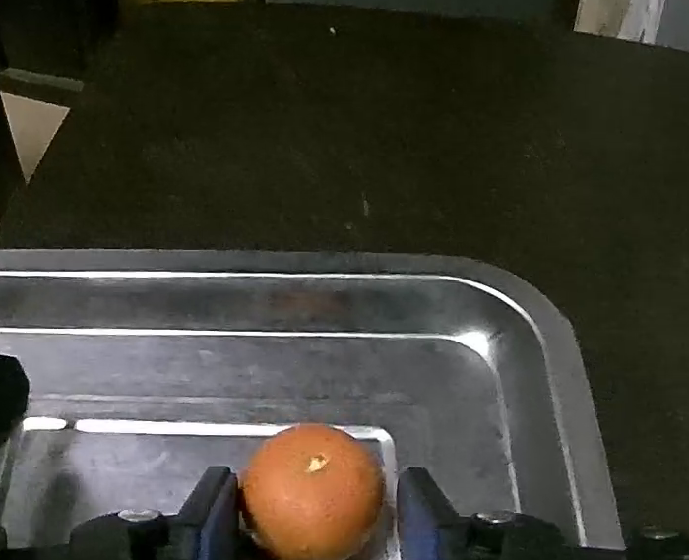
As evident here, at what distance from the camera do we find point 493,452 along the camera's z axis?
189mm

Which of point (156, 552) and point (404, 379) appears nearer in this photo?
point (156, 552)

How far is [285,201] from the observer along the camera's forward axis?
257 mm

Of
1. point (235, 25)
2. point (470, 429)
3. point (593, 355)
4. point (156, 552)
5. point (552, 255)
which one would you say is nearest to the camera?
point (156, 552)

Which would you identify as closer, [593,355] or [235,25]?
[593,355]

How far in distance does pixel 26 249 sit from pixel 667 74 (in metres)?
0.31

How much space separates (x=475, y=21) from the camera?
0.36 m

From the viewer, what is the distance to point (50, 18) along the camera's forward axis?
4.706ft

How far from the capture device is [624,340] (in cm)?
22.0

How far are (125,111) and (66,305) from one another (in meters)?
0.11

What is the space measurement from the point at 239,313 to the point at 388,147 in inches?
4.04

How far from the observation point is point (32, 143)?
59.03 inches

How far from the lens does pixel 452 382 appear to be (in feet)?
0.67

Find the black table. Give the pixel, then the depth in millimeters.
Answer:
(507, 144), 287 millimeters

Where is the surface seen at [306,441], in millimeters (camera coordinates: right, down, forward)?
(-8, 36, 161)

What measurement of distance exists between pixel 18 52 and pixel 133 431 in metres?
1.62

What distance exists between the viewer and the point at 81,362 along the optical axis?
204 mm

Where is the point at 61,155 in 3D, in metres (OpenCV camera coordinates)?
(-0.111, -0.050, 0.273)

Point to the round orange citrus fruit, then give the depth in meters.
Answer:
[312,493], 0.153 meters
